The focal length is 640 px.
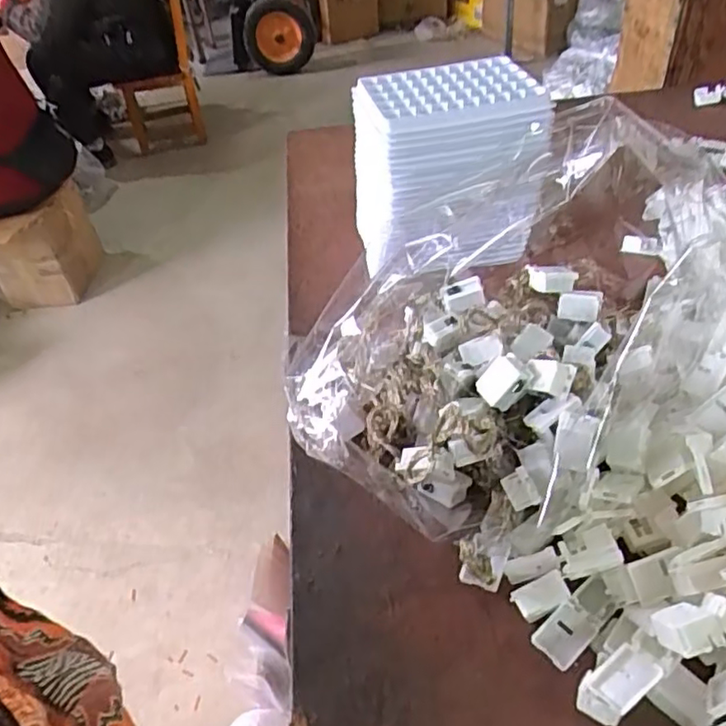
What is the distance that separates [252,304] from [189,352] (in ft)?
0.735

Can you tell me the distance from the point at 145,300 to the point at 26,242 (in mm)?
322

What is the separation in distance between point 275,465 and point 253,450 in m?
0.069

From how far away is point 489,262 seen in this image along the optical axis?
0.539 metres

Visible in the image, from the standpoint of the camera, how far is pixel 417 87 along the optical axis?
1.557 feet

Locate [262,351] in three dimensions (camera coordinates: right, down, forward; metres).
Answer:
(-0.254, -0.030, 1.613)

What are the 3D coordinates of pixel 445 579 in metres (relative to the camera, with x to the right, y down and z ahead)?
(0.042, 0.110, 0.325)

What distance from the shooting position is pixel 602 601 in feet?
1.011

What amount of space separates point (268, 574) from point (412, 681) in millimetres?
539

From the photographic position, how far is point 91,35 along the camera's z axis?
7.100 feet

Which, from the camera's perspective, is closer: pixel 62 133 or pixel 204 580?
pixel 204 580

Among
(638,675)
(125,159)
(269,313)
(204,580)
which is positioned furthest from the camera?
(125,159)

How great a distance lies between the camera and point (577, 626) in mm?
300

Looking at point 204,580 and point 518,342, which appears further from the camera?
point 204,580

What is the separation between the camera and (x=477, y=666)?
0.294 m

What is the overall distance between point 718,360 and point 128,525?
1.090 metres

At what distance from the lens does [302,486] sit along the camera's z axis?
37.9 centimetres

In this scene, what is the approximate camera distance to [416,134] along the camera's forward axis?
0.437 meters

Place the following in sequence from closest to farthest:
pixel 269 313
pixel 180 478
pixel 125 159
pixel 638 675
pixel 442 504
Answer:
pixel 638 675, pixel 442 504, pixel 180 478, pixel 269 313, pixel 125 159

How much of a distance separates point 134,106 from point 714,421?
2.621 m

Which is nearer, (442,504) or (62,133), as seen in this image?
(442,504)

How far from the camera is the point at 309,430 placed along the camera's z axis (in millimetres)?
372

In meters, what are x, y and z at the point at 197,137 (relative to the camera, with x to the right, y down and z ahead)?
(-0.662, -0.903, 2.551)
